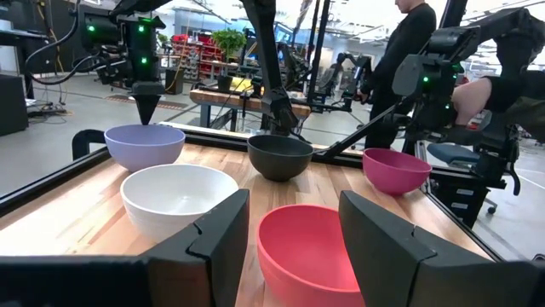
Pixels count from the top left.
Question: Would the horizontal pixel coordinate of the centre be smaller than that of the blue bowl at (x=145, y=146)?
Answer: no

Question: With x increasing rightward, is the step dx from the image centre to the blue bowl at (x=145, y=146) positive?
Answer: no

